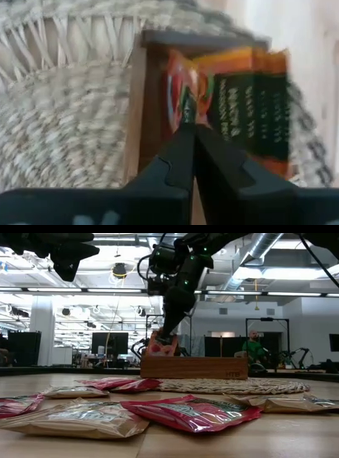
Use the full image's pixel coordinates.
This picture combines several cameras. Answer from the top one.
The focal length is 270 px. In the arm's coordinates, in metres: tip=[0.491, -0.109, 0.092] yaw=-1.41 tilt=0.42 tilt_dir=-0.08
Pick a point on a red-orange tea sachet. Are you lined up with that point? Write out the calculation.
Red-orange tea sachet: pixel (236, 104)
Going straight down, the gripper lands at: (168, 118)
Offset right in the picture ≈ 0.027 m
Offset up in the picture ≈ 0.012 m
Picture right, in the arm's axes = (cos(yaw), sin(yaw)) = (cos(-1.41), sin(-1.41)) = (0.160, -0.987)
Picture up, in the arm's axes = (-sin(yaw), cos(yaw)) = (0.987, 0.160)
Move = offset right × picture right + offset up × picture up = 0.027 × (0.160, -0.987) + 0.012 × (0.987, 0.160) = (0.016, -0.025) m
New position = tip + move = (0.491, -0.109) + (0.016, -0.025) = (0.507, -0.134) m
Distance to move = √(0.016² + (-0.025)²) = 0.030 m
Lined up (within 0.02 m)? 0.030 ≥ 0.02, so no
